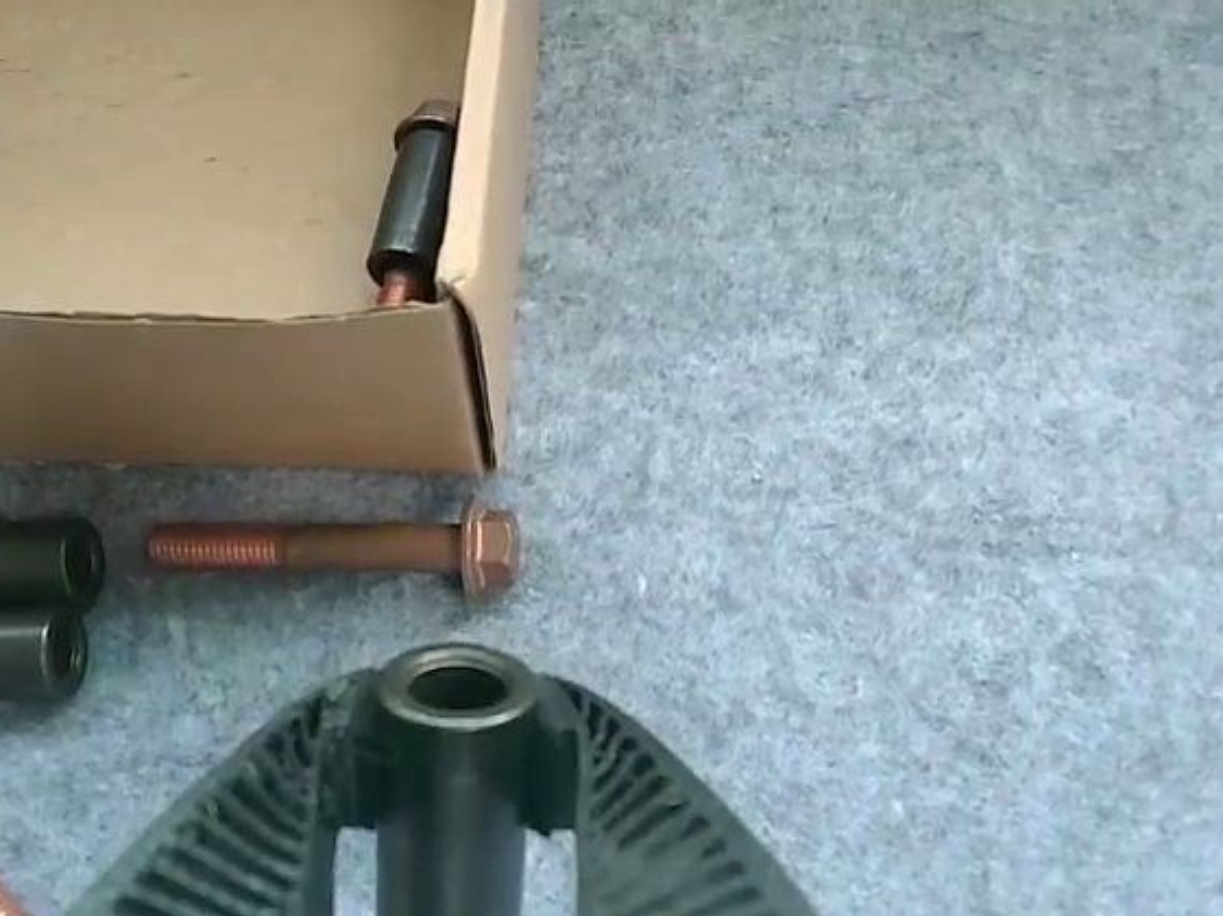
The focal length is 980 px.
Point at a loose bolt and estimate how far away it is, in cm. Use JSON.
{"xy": [323, 546], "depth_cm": 19.4}
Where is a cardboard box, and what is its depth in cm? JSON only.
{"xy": [184, 387], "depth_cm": 17.2}
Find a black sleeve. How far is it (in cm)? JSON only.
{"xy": [450, 871], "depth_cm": 11.4}
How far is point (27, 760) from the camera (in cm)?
19.6
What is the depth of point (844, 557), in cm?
20.1
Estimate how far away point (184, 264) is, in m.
0.24
